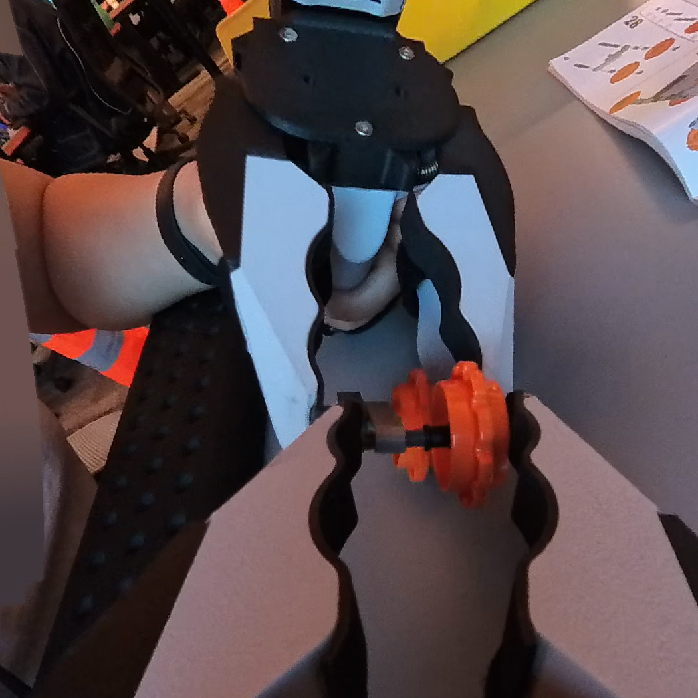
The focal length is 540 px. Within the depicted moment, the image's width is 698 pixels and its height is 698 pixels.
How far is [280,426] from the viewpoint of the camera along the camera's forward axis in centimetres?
15.1

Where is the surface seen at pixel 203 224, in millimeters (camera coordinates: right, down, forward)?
(-67, -56, 292)

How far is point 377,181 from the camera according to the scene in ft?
0.665

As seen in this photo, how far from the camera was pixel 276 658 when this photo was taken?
6.6cm

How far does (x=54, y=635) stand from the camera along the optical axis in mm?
229

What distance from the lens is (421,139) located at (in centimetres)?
19.2

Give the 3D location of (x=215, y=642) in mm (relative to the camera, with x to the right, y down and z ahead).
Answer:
(-18, 39, 70)

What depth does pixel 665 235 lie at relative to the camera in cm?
20.1

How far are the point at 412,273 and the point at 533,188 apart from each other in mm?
106

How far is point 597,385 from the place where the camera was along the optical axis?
0.174m

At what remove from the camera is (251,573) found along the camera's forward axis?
0.265 ft

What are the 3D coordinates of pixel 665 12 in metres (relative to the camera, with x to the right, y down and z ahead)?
(0.174, -0.180, 0.304)

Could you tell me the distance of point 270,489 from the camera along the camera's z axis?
101mm
